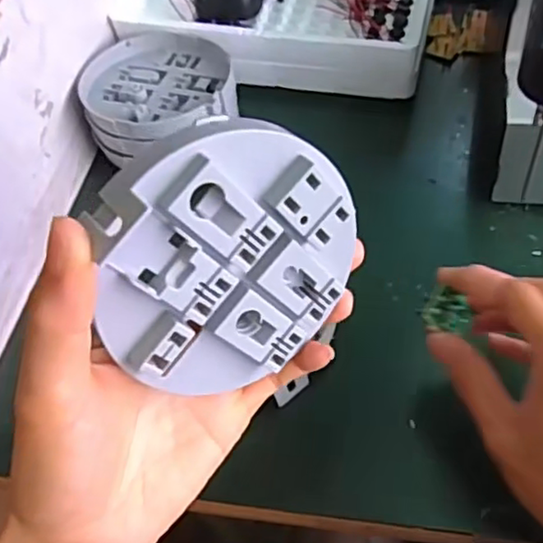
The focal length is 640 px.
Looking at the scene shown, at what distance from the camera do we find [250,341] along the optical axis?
0.807 ft

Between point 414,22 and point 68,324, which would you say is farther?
point 414,22

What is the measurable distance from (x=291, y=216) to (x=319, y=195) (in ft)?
0.043

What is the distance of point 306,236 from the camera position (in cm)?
23.5

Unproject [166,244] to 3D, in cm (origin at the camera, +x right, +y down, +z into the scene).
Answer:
(-3.4, -0.8, 21.9)

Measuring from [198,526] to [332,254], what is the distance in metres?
0.863

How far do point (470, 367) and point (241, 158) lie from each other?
0.506 ft

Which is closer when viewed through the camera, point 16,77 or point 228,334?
point 228,334

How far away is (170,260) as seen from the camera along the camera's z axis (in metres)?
0.222

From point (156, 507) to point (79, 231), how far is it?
0.399 feet

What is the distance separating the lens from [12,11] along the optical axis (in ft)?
1.367

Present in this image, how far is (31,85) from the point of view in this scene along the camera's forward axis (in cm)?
43.9

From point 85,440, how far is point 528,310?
0.192 meters

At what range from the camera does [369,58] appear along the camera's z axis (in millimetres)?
480

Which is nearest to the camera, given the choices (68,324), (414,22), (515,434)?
(68,324)

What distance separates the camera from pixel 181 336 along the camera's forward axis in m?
0.226

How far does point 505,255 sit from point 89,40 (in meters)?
0.336

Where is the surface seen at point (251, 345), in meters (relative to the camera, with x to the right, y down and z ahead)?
(-0.007, 0.029, 0.247)

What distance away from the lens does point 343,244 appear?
0.249 metres

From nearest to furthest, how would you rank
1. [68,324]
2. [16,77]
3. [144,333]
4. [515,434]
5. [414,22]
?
[68,324] < [144,333] < [515,434] < [16,77] < [414,22]

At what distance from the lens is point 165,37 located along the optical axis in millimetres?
515

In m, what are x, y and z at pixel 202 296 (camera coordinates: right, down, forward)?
(-0.023, 0.009, 0.224)
